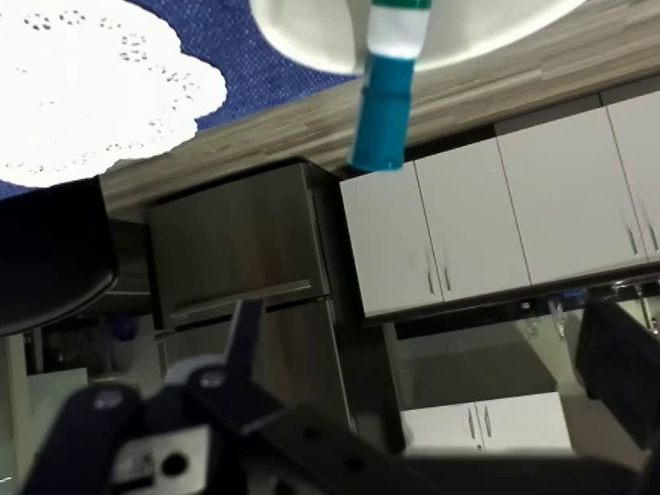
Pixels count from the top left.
### Do you think the point at x=311, y=479 or the point at x=543, y=67 is closer to the camera?
the point at x=311, y=479

### Do you think the point at x=59, y=481 or the point at x=484, y=350 is closer to the camera?
the point at x=59, y=481

### Do you think the point at x=509, y=237 or the point at x=39, y=312 is closer to the camera?
the point at x=39, y=312

### Compute the norm of the vector from the point at x=480, y=195 to the point at x=59, y=481. Round it.
3.1 metres

